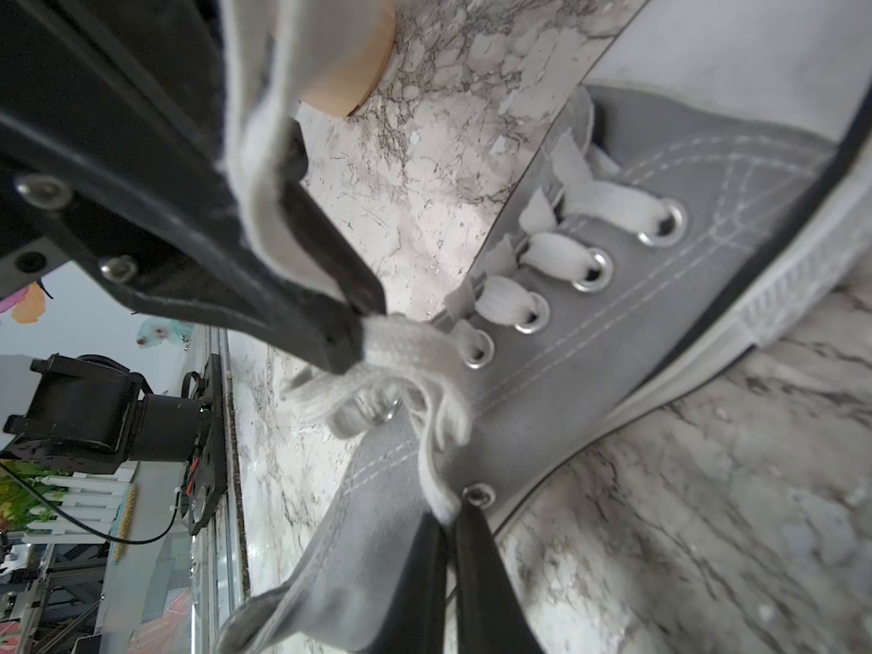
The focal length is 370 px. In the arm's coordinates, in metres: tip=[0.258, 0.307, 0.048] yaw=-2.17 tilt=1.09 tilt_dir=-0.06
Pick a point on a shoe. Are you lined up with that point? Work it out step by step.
Shoe: pixel (750, 130)
Spot straight below the gripper: (535, 524)
Error right in the picture ≈ 0.081 m
Error up in the picture ≈ 0.070 m
Picture right, in the arm's axes = (cos(yaw), sin(yaw)) = (cos(-2.17), sin(-2.17)) = (-0.564, -0.826)
Picture up, in the arm's axes = (-sin(yaw), cos(yaw)) = (0.826, -0.564)
Move = error right * picture right + error up * picture up = 0.081 * (-0.564, -0.826) + 0.070 * (0.826, -0.564) = (0.012, -0.106) m
Target = tip + move = (0.258, 0.307) + (0.012, -0.106) = (0.270, 0.201) m
Length of the move = sqrt(0.012^2 + (-0.106)^2) = 0.107 m
Lined up (within 0.02 m)? 0.107 >= 0.02, so no
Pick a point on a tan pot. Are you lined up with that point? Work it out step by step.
Tan pot: pixel (343, 89)
Spot straight below the gripper: (535, 524)
Error right in the picture ≈ -0.144 m
Error up in the picture ≈ 0.310 m
Picture right, in the arm's axes = (cos(yaw), sin(yaw)) = (cos(-2.17), sin(-2.17)) = (-0.564, -0.826)
Picture up, in the arm's axes = (-sin(yaw), cos(yaw)) = (0.826, -0.564)
Move = error right * picture right + error up * picture up = -0.144 * (-0.564, -0.826) + 0.310 * (0.826, -0.564) = (0.337, -0.056) m
Target = tip + move = (0.258, 0.307) + (0.337, -0.056) = (0.595, 0.251) m
Length of the move = sqrt(0.337^2 + (-0.056)^2) = 0.342 m
Lined up (within 0.02 m)? 0.342 >= 0.02, so no
